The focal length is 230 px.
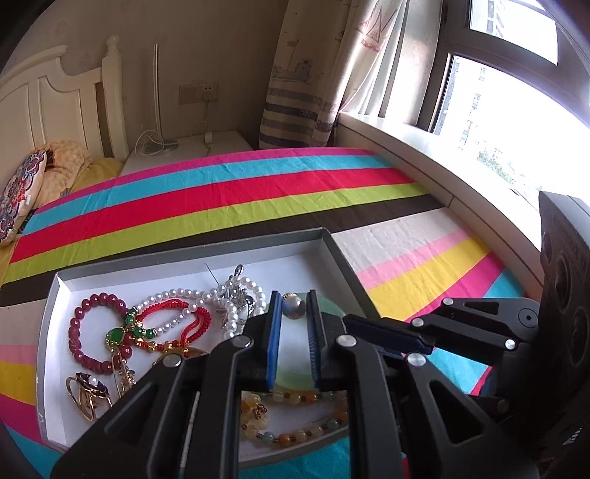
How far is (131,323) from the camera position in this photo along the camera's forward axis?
0.139 meters

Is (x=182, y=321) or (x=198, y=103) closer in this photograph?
(x=182, y=321)

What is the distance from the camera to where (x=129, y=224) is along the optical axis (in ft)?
0.786

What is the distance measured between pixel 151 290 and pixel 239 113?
99.5 cm

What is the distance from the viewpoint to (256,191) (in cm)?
32.0

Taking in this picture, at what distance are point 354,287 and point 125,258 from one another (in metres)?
0.205

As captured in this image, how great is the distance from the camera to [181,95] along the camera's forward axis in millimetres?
737

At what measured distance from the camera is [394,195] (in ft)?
1.214

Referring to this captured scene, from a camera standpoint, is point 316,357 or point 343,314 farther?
point 343,314

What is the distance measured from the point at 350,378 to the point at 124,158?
1.117 meters

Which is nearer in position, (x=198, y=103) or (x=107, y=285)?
(x=107, y=285)

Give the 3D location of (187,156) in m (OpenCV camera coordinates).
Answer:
(-0.383, -0.312, 0.716)

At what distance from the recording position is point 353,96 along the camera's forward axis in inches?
21.59

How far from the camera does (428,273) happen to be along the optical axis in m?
0.242

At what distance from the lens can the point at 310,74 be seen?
24.24 inches

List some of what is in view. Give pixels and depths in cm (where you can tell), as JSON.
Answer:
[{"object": "grey pearl bead", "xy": [294, 308], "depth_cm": 12.1}, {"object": "amber bead string", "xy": [295, 434]}, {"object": "white jewelry tray", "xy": [328, 243], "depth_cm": 21.9}]

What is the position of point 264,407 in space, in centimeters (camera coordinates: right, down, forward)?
(-1.9, 10.7, 11.9)

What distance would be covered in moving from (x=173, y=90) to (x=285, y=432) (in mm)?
1094
